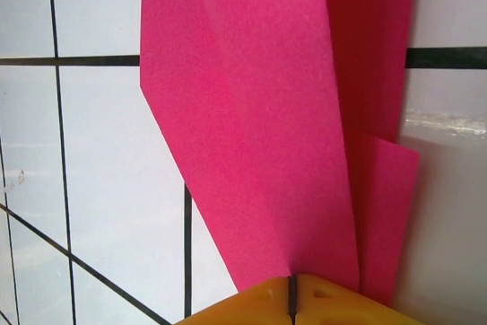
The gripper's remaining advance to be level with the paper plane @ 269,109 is 12mm.
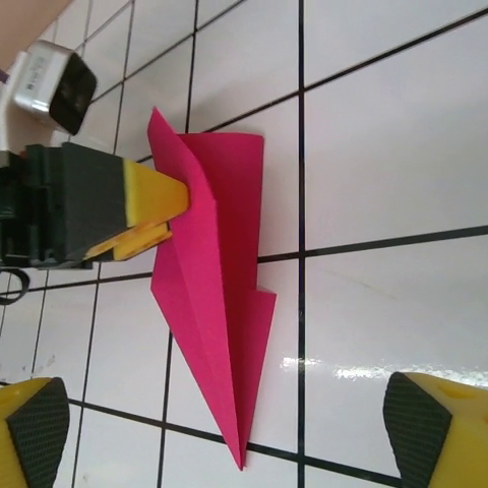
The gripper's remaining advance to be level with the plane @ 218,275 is 117mm.
